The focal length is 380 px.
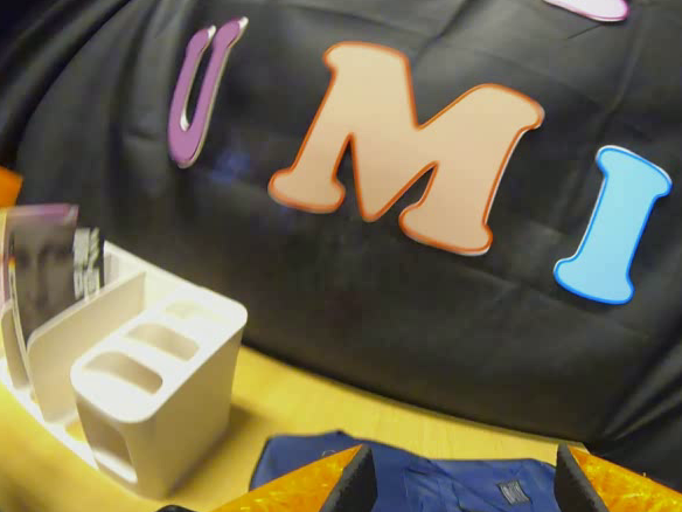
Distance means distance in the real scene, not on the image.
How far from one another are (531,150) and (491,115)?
9.4 cm

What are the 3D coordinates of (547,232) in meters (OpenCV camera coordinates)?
(0.329, -0.050, 0.540)

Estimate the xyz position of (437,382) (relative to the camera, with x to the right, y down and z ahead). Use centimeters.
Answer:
(16.5, 26.1, 62.8)

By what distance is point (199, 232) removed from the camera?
0.71m

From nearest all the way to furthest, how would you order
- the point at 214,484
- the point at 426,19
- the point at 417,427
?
the point at 214,484 < the point at 426,19 < the point at 417,427

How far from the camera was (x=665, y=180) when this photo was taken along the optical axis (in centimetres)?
48.1

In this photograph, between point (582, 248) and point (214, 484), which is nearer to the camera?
point (214, 484)

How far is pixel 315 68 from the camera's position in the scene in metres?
0.57

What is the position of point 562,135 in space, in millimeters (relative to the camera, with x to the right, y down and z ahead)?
(344, -241, 514)

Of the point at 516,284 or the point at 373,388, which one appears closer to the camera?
the point at 516,284

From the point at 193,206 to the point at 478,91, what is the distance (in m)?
0.56

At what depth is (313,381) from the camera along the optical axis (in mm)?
666

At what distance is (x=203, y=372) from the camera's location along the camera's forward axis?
338 mm

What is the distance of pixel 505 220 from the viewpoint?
555 millimetres

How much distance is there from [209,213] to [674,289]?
89.5 centimetres

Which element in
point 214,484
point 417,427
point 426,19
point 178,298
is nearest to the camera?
point 214,484

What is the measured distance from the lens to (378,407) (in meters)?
0.64

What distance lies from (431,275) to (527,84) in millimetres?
401

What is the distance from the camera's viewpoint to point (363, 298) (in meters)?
0.64

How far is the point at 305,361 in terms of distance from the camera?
2.287ft

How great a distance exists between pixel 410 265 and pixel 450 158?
0.21 metres

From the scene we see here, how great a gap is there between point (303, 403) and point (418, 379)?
0.22m

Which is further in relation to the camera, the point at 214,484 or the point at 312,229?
the point at 312,229
